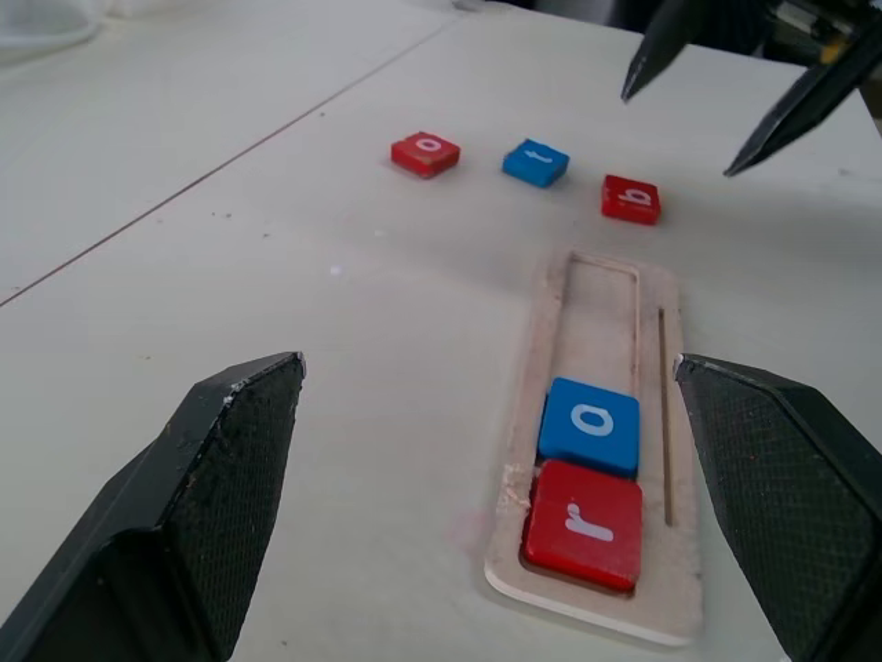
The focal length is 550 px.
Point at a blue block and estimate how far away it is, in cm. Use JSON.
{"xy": [589, 421], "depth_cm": 17.8}
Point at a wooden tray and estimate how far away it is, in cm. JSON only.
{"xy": [604, 331], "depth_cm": 21.9}
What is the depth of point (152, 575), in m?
0.06
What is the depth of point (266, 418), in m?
0.08
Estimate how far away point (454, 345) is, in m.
0.20
